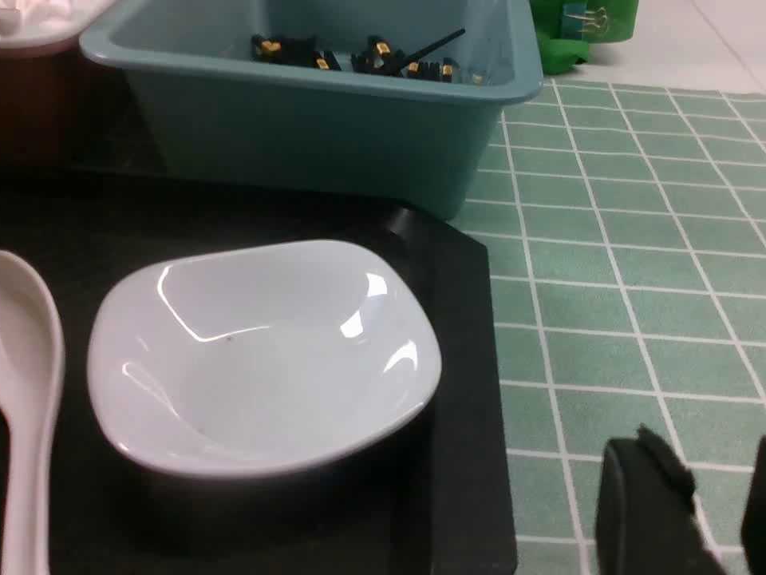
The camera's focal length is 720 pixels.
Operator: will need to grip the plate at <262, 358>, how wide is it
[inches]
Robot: 5.1 in
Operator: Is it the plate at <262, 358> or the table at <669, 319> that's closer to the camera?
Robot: the plate
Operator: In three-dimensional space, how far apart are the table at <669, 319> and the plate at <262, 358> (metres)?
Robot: 0.205 m
